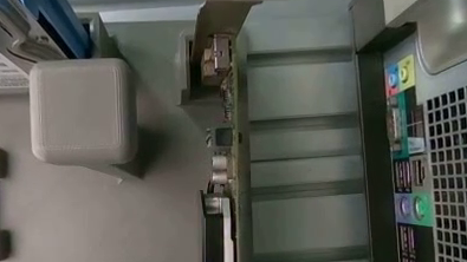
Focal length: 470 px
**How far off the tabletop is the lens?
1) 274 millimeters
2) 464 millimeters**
1

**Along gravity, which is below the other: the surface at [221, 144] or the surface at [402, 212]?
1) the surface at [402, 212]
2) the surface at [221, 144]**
1

